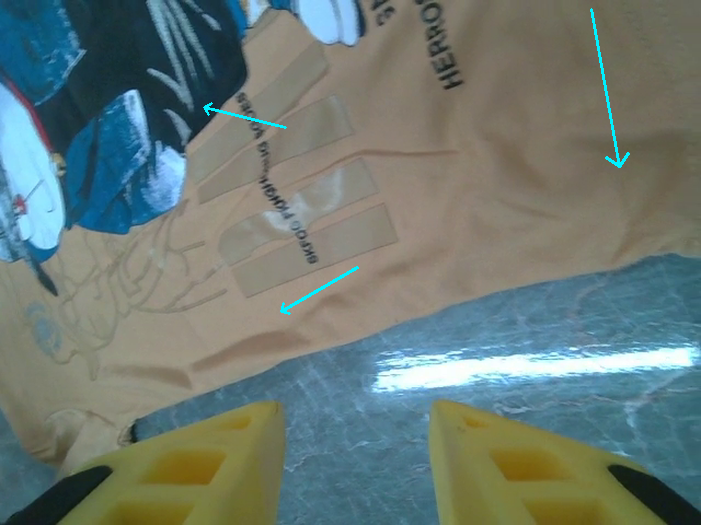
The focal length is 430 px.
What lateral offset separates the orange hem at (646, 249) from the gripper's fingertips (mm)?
96 right

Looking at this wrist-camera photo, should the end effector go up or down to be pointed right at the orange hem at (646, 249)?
up

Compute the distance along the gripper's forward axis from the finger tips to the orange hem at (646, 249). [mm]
59

